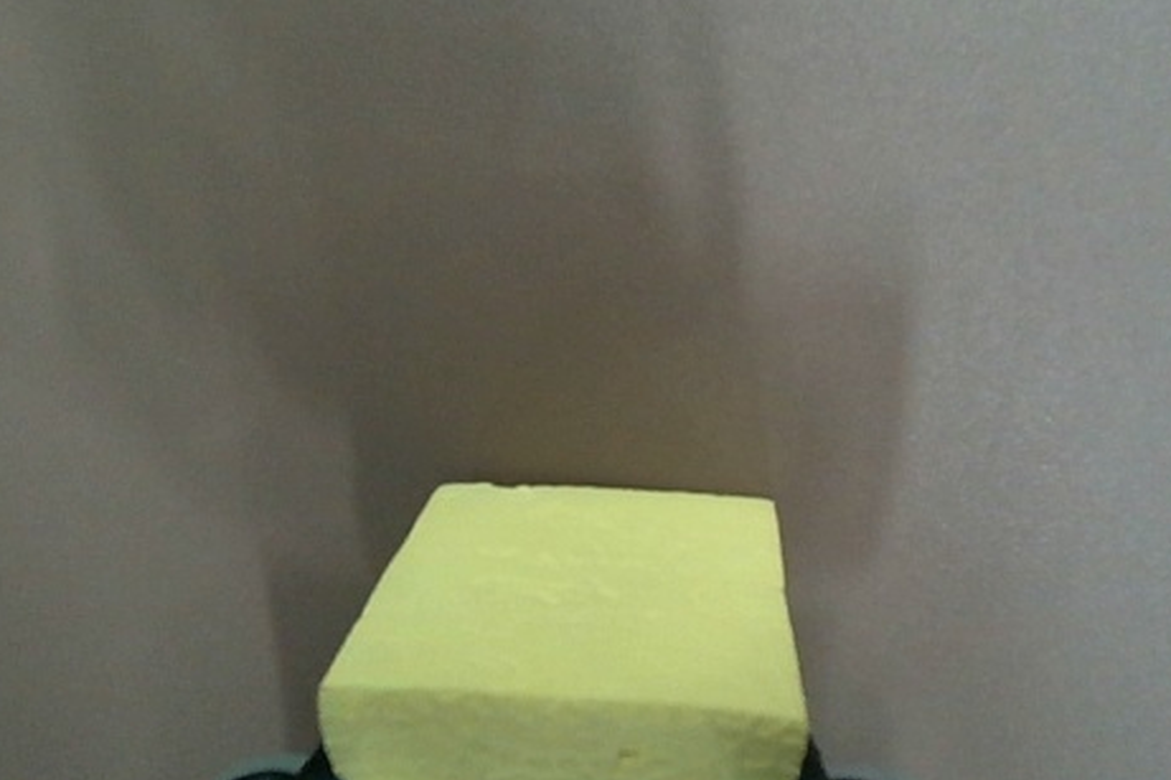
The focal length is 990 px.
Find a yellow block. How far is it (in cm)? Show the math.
Position in the image: (567, 715)
Edge pixels: (323, 727), (806, 727)
Apparent size = 806 - 323 = 483 px
Physical size ≈ 5.6 cm
Distance = focal length · physical size / apparent size = 990 · 5.6 / 483 = 11.5 cm
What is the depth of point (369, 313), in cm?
16.9
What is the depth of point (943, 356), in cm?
15.9
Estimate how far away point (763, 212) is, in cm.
15.6
